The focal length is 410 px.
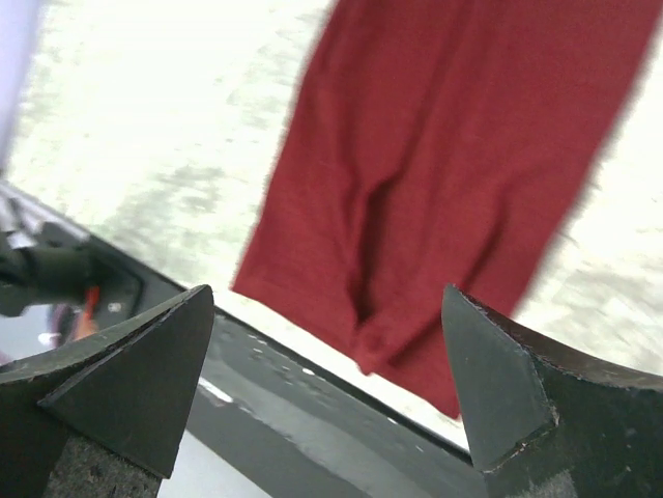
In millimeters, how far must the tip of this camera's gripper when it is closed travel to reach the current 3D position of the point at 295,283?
197

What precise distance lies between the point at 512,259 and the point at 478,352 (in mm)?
187

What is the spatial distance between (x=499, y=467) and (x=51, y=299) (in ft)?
1.549

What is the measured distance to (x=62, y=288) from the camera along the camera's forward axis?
0.428m

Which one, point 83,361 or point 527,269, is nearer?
point 83,361

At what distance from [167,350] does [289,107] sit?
11.71 inches

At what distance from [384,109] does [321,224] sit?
0.340 feet

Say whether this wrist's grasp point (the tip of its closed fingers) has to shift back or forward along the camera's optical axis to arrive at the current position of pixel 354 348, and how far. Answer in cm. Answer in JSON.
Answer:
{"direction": "forward", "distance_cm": 14.3}

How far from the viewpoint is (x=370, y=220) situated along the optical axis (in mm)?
317

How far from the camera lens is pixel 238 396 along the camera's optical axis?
367 millimetres

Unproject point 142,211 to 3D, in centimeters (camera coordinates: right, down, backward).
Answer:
(-21.7, -3.9, -44.5)

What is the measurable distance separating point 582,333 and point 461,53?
0.686 ft

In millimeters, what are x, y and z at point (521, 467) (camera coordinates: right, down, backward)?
(38, 46, -83)

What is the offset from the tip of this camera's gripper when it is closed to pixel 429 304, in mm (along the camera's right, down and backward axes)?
(67, 21, -130)

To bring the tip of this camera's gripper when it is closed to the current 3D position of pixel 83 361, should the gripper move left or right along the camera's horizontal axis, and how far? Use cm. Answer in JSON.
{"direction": "left", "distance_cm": 4.6}

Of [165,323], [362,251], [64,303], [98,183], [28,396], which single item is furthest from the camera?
[98,183]

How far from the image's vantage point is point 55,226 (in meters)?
0.507

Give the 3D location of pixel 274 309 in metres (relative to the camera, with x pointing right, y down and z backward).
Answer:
(-0.057, 0.055, -0.355)

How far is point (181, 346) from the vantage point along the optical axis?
121 mm

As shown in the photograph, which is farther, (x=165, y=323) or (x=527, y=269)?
(x=527, y=269)

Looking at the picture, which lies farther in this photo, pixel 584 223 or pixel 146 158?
pixel 146 158

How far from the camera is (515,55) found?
0.276 m

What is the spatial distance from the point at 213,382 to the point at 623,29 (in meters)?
0.418

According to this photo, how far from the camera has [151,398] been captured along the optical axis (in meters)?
0.102

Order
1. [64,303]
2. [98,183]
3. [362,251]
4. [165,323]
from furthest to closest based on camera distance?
1. [98,183]
2. [64,303]
3. [362,251]
4. [165,323]

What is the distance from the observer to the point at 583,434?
6.2 centimetres

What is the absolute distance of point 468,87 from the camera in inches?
11.40
